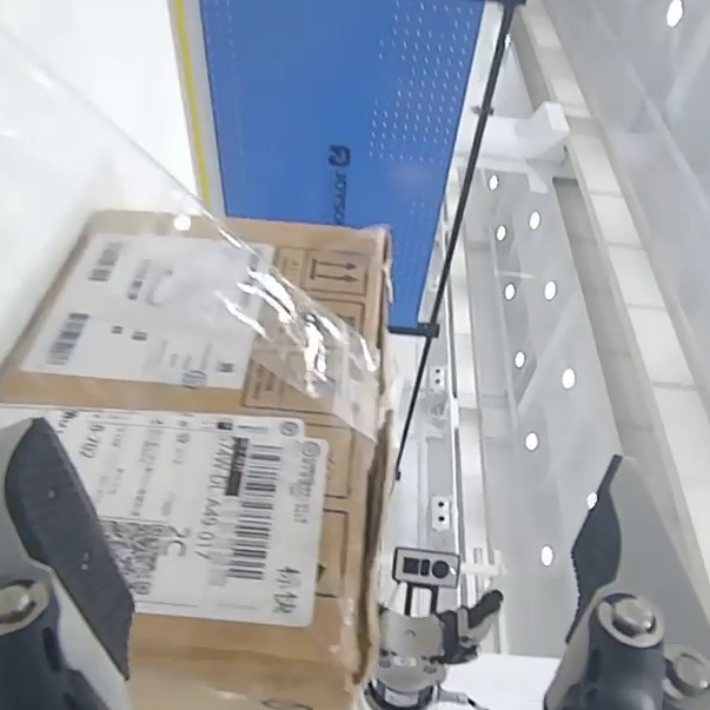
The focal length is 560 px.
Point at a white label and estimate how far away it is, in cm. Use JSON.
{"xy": [167, 310], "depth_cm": 26.6}
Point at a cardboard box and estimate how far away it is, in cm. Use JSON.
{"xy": [257, 672], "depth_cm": 18.0}
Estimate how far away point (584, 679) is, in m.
0.077
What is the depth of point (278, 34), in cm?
185.5
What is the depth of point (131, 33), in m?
0.331
